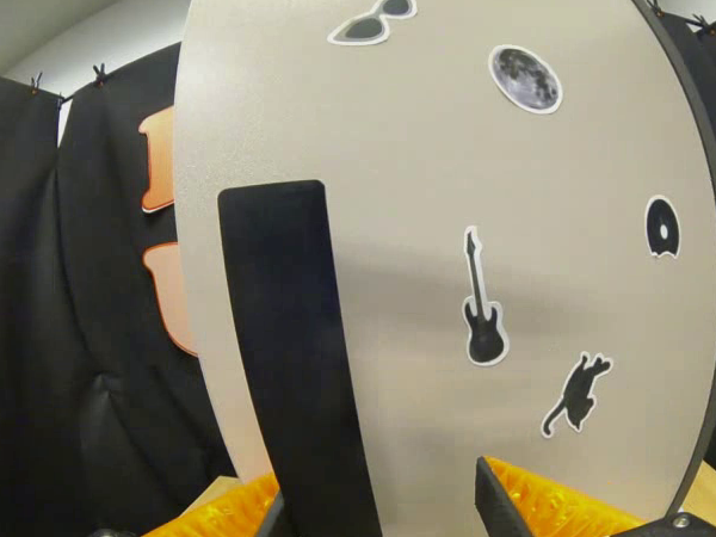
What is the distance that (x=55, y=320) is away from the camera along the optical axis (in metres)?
0.356

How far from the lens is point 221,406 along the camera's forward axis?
117 millimetres

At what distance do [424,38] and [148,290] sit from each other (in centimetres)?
35.7

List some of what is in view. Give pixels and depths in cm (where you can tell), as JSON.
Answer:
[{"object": "white cabinet door", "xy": [449, 214], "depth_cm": 12.8}, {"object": "black door handle", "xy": [295, 368]}]

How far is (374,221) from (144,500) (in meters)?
0.522

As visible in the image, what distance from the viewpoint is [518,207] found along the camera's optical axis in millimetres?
133

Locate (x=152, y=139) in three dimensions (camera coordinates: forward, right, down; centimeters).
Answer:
(34.0, -21.6, -15.6)

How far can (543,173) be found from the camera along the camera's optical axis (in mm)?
134

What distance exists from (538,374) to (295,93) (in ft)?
0.497

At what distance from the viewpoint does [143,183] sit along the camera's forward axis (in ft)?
1.140

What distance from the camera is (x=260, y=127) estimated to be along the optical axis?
0.381ft

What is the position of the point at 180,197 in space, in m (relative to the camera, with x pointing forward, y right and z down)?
(0.114, -0.058, -0.027)

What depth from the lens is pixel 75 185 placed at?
359mm

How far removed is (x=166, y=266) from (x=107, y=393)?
0.671 ft

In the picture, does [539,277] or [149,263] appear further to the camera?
[149,263]

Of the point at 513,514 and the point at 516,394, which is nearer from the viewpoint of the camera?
the point at 513,514

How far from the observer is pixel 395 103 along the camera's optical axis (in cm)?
12.3
